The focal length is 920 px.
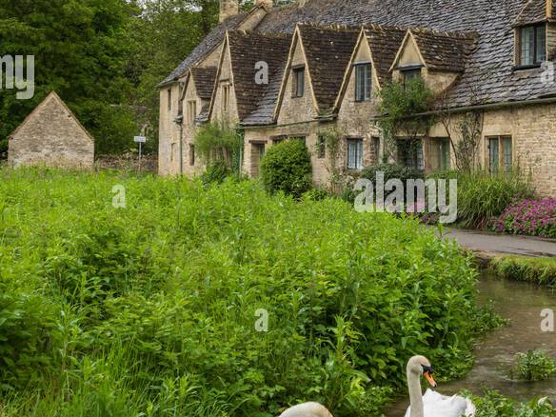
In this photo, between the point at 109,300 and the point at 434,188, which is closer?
the point at 109,300

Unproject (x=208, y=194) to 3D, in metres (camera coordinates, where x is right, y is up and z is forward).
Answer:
(-1.14, 0.23, 15.81)

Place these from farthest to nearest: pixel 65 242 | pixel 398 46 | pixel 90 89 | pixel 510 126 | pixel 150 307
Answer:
pixel 90 89
pixel 398 46
pixel 510 126
pixel 65 242
pixel 150 307

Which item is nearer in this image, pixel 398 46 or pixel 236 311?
pixel 236 311

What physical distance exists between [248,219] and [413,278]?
10.3ft

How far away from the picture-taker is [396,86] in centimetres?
2901

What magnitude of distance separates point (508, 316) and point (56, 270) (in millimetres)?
6499

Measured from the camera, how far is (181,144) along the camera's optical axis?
51.7m

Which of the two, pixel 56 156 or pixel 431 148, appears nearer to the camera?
pixel 431 148

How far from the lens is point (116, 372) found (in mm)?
7335

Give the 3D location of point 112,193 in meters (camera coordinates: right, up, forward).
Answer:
(-2.59, 0.23, 15.10)

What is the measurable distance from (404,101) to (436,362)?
19534 millimetres

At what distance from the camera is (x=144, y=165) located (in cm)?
5974

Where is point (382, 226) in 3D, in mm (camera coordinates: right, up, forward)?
(1538, -258, 13463)

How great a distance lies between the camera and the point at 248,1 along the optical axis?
60605 mm

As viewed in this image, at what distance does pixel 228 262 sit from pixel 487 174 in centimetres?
1723

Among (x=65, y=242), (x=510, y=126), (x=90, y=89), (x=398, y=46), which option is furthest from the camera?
(x=90, y=89)

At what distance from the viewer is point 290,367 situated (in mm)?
8119

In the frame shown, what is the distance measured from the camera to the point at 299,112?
3680 cm

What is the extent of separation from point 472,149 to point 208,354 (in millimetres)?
20245

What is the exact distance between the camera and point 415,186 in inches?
1101

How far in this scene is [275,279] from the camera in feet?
30.4

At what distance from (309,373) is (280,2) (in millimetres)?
60984
